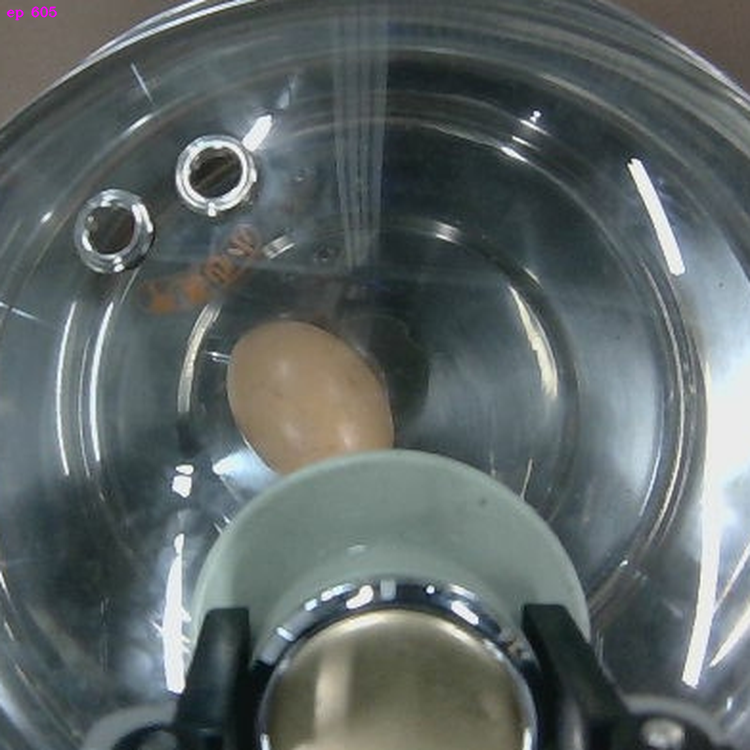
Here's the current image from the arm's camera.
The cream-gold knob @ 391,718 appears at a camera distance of 12.6 centimeters.
